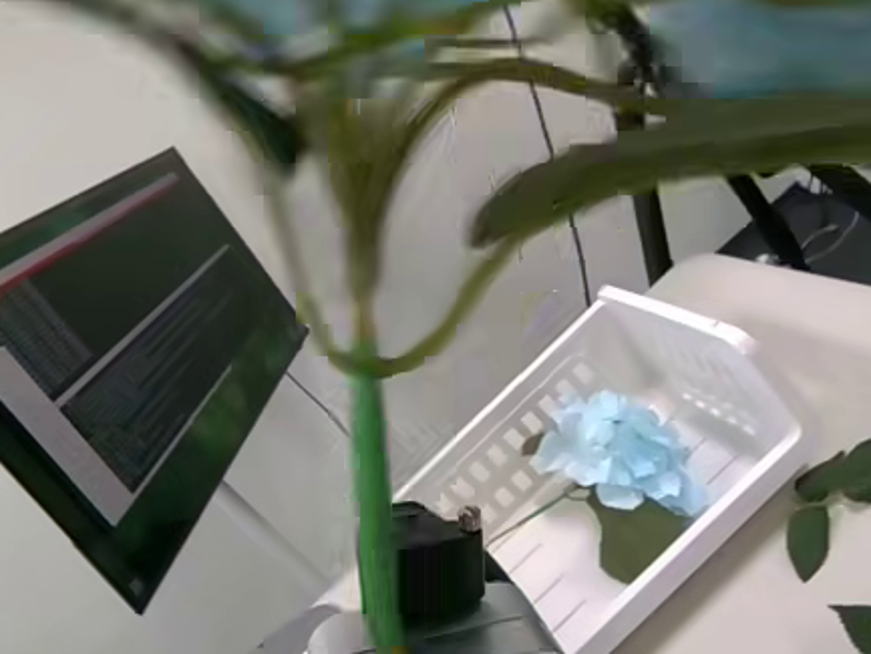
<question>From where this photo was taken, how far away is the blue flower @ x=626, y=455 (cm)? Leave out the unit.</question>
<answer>64.5</answer>
